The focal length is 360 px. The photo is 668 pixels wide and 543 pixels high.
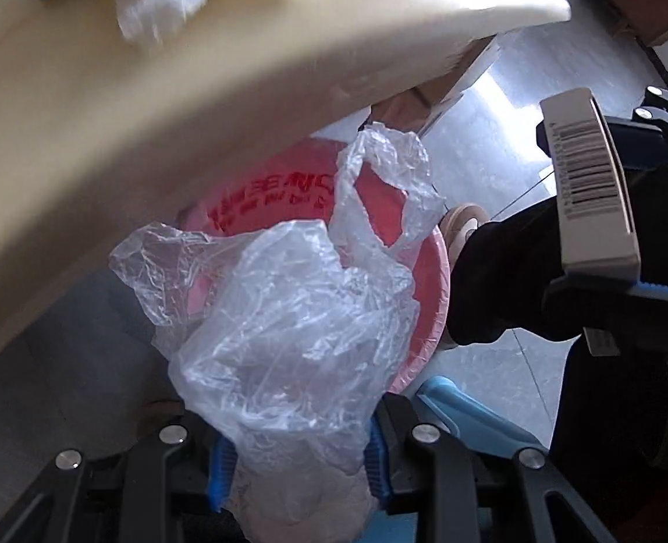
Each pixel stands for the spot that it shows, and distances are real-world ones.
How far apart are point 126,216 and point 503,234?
1.410 feet

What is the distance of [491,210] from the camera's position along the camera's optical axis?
0.694m

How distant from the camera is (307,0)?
0.125m

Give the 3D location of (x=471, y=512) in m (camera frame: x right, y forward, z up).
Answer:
(0.027, 0.052, -0.044)

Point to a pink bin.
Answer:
(424, 314)

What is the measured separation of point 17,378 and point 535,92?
139.6 cm

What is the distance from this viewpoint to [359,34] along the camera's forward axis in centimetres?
12.9

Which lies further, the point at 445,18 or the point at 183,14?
the point at 445,18

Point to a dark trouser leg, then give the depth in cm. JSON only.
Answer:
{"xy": [505, 285], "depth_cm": 41.1}

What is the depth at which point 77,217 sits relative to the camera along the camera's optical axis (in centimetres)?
10.4

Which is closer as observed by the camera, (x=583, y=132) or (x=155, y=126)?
(x=583, y=132)

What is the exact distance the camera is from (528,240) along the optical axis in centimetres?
38.3

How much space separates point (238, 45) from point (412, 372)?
11.25 inches

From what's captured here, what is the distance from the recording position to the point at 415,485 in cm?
6.6

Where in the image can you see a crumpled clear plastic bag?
(296, 326)

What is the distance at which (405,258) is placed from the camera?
4.30 inches

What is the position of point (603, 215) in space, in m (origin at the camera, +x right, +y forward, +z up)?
(0.065, 0.067, 0.014)

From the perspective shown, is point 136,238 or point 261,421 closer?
point 261,421

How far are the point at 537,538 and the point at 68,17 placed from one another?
236mm

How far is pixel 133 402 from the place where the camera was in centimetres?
48.4
